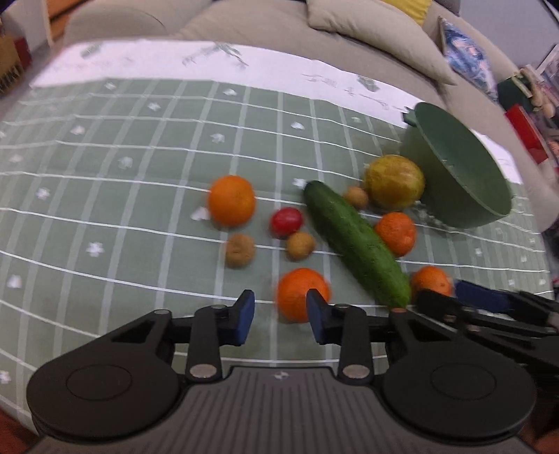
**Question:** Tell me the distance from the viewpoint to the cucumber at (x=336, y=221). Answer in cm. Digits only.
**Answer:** 23

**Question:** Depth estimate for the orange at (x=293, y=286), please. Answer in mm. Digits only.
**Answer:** 195

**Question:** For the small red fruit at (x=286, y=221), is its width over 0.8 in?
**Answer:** yep

